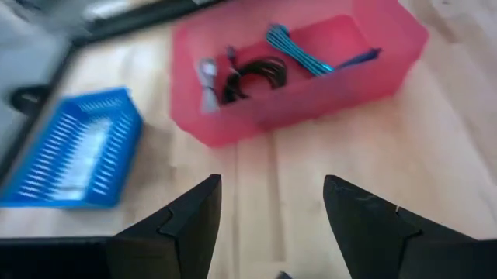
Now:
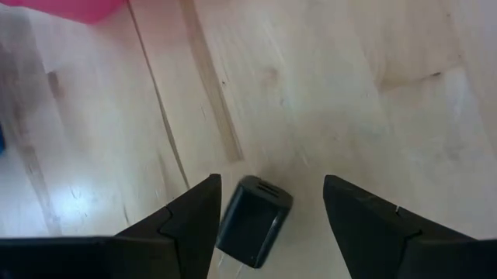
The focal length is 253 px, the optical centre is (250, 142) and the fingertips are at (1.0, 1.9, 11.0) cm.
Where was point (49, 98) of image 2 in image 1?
[165, 180]
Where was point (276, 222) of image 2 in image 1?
out of view
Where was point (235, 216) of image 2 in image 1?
out of view
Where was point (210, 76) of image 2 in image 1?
[275, 197]
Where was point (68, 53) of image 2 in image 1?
[188, 159]
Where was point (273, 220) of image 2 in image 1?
out of view
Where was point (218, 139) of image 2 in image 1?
[270, 242]
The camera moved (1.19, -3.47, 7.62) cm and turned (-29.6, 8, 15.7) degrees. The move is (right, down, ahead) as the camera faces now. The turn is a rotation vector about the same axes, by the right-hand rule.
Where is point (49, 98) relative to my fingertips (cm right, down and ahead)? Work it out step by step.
Same point in image 1: (165, 180)
Lens distortion: small
Corrected for the turn = (165, 180) rotated by (29.6, -8, -15.7) degrees = (115, 75)
Parallax in x = 115 − 49 = 66 px
Pixels from centre = 115 − 250 = -135 px
Depth = (focal length × move right − pixels from centre × move ahead) ÷ parallax = (253 × 1.19 − (-135) × 7.62) ÷ 66 = (301.07 − (-1028.7)) ÷ 66 = 1329.77 ÷ 66 = 20.1 cm
Right of the camera ≈ -16.3 cm
Down from the camera ≈ -3.6 cm
From the fingertips = (right, down, depth) − fingertips = (-16.3, -3.6, 20.1) − (1.0, 1.9, 11.0) = (-17.3, -5.5, 9.1) cm
Between the fingers? no
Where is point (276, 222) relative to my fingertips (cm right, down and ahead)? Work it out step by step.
Same point in image 1: out of view, so can't triangulate
Depth by eye ≈ 13.1 cm
Right of the camera = (x − centre x) × depth ÷ focal length = (276 − 250) × 13.1 ÷ 253 = 1.3 cm
Down from the camera = (y − centre y) × depth ÷ focal length = (222 − 142) × 13.1 ÷ 253 = 4.1 cm
From the fingertips = (right, down, depth) − fingertips = (1.3, 4.1, 13.1) − (1.0, 1.9, 11.0) = (0.3, 2.2, 2.1) cm
Between the fingers? no
